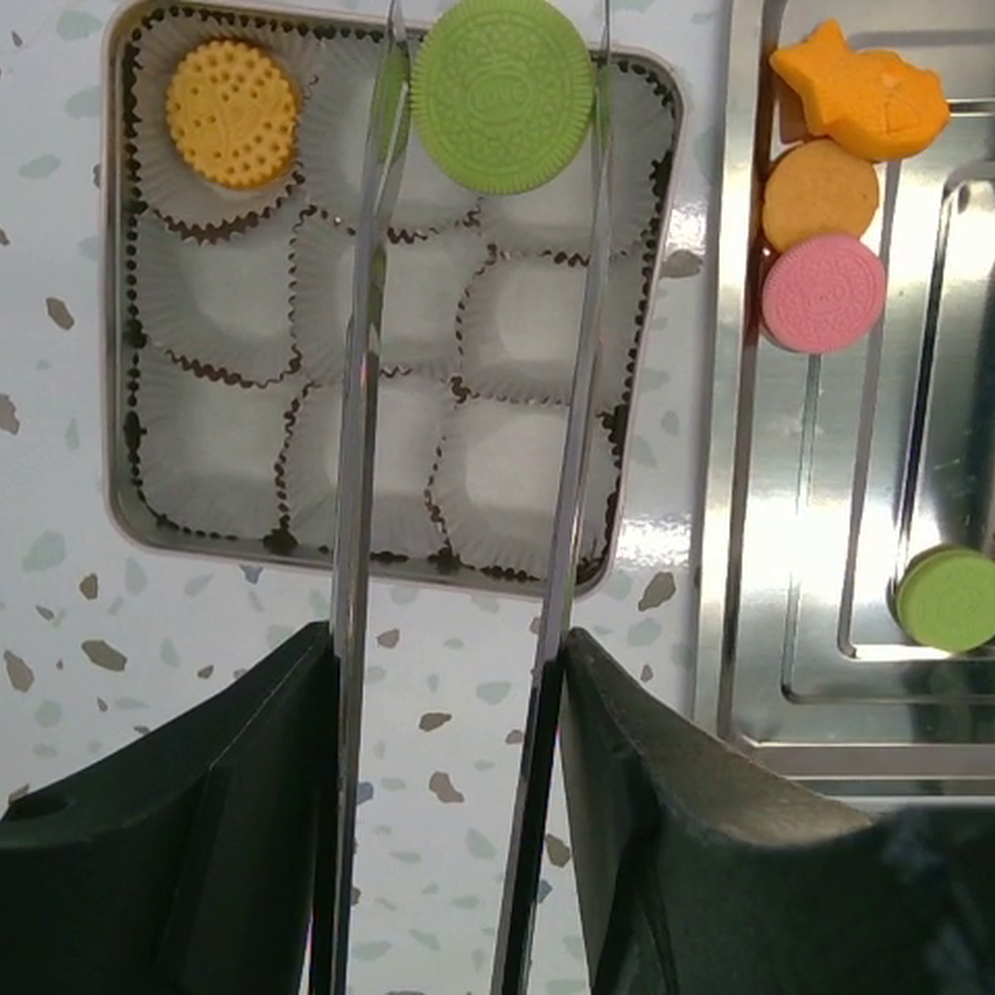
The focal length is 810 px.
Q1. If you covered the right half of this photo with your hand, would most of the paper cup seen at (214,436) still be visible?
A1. yes

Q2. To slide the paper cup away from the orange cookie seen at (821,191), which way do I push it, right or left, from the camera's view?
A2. left

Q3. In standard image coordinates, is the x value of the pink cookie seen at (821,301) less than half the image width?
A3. no

